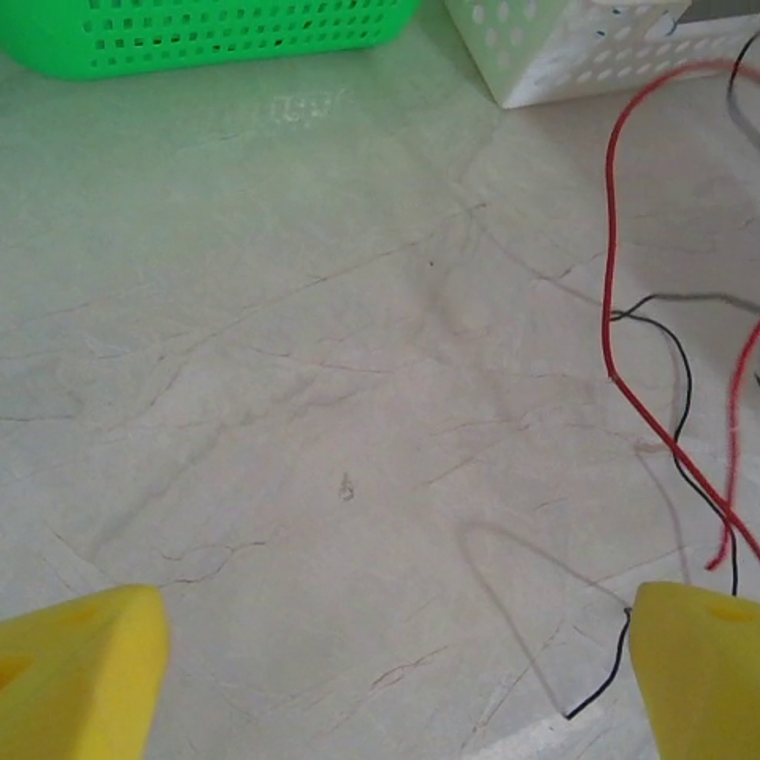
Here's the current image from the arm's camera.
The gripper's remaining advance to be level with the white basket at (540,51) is 26.2 centimetres.
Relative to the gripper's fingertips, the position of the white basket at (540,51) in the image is higher.
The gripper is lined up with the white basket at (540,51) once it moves 6.9 centimetres right and 8.5 centimetres up.
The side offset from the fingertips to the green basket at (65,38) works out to 12.4 centimetres left.
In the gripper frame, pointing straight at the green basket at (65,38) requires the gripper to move up.
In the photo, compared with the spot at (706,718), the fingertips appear higher.
